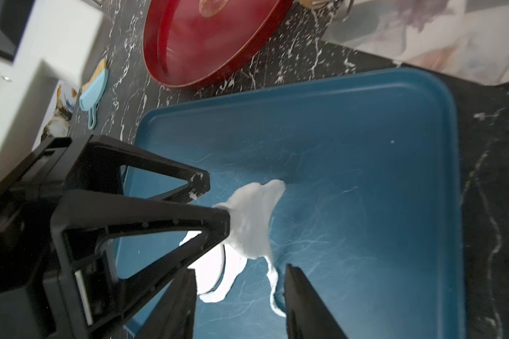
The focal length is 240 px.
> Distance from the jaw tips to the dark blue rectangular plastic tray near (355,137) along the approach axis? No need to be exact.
Approx. 11 cm.
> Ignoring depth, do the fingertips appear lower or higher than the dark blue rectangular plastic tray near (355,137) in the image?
Lower.
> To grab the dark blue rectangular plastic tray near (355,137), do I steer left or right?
Right.
